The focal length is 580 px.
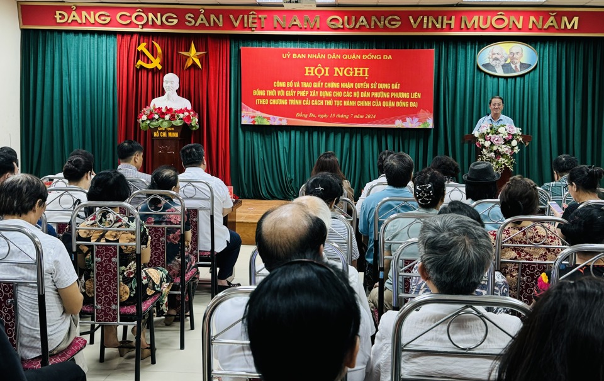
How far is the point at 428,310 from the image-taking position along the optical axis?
1.51m

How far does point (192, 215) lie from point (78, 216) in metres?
0.77

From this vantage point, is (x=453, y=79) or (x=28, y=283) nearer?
(x=28, y=283)

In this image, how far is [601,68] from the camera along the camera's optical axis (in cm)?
726

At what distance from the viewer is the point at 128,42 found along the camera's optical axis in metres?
7.70

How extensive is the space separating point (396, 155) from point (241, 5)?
4.43 m

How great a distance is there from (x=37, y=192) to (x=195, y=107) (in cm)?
552

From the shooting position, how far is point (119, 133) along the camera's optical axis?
25.6ft

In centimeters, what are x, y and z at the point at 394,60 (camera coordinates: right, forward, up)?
(118, 741, 167)

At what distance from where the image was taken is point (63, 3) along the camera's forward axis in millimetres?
7555

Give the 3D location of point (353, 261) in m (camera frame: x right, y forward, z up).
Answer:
(0.29, 3.24, -0.40)

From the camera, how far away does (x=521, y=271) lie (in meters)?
2.40

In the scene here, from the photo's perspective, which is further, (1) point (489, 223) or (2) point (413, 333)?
(1) point (489, 223)

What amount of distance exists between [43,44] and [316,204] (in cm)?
683

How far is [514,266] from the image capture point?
96.7 inches

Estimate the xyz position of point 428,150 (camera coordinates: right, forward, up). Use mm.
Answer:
(1647, 7520, 515)

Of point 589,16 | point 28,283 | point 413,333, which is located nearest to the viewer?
point 413,333

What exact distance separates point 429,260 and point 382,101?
5987 millimetres

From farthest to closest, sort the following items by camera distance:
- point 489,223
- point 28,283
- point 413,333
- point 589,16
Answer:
point 589,16, point 489,223, point 28,283, point 413,333

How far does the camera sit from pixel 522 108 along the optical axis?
7383mm

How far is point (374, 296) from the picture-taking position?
292cm

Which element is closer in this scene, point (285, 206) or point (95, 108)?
point (285, 206)

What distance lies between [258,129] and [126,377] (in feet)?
16.7
